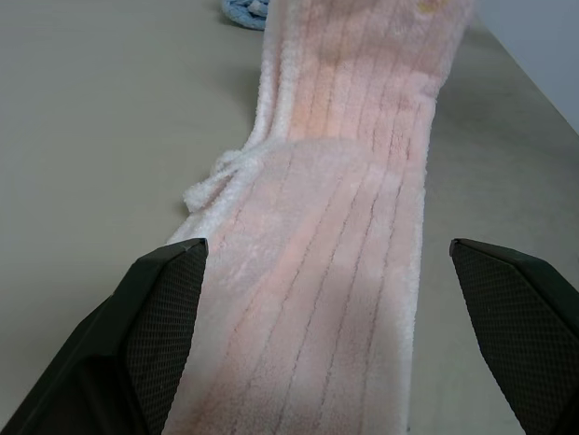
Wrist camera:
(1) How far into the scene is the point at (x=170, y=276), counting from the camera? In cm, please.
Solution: Roughly 7.6 centimetres
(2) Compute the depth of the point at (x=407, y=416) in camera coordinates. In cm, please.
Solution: Roughly 12.6 centimetres
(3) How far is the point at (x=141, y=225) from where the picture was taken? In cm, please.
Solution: Roughly 17.9 centimetres
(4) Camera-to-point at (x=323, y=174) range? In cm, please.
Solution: Roughly 20.4 centimetres
